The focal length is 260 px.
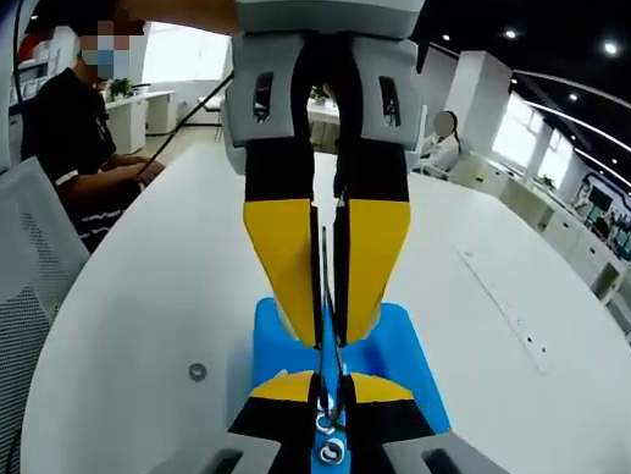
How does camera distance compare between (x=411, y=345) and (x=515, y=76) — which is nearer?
(x=411, y=345)

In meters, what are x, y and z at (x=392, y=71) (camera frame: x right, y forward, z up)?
(0.031, 0.091, 0.072)

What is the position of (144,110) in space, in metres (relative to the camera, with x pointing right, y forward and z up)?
(-2.320, 2.620, 1.744)

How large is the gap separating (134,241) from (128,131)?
3295mm

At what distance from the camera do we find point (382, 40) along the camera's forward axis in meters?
0.092

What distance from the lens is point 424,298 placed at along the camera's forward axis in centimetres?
30.0

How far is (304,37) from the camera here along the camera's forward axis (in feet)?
0.302

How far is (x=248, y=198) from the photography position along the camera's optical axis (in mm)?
80

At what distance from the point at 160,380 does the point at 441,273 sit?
0.380 meters

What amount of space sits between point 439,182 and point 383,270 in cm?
87.9

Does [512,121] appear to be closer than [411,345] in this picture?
No

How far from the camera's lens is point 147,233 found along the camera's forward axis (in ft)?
0.995

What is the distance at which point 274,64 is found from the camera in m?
0.090

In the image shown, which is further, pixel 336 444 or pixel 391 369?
pixel 391 369

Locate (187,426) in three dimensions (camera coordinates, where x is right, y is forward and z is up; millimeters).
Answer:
(-96, 131, -133)

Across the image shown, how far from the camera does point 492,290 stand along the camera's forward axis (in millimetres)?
342

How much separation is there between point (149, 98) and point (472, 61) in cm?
502.7

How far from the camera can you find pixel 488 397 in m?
0.181

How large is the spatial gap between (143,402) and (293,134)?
8.22 inches

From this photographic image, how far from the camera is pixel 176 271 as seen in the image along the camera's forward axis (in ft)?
0.856

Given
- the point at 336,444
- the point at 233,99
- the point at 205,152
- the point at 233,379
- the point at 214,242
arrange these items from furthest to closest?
the point at 205,152, the point at 214,242, the point at 233,379, the point at 336,444, the point at 233,99

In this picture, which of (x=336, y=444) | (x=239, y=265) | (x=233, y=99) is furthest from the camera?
(x=239, y=265)

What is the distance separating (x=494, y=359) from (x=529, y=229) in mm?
781
